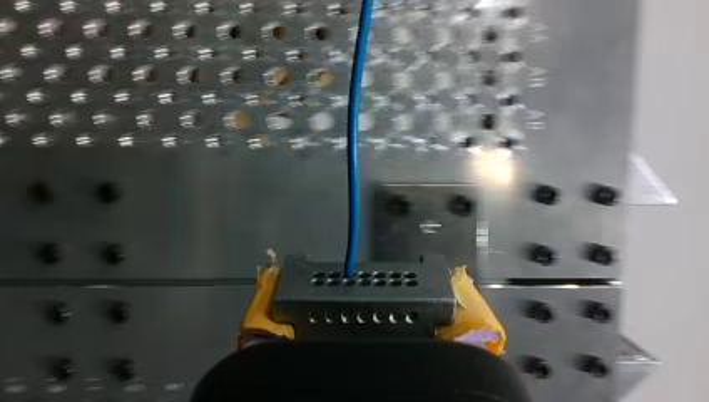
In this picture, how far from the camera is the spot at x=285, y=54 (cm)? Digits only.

23.6

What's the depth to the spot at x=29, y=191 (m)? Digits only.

0.241

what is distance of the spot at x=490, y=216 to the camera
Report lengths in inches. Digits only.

9.9

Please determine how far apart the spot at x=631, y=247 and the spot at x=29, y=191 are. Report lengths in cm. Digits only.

30.9

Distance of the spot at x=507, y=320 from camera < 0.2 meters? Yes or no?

No.

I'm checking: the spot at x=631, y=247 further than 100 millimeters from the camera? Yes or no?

Yes.

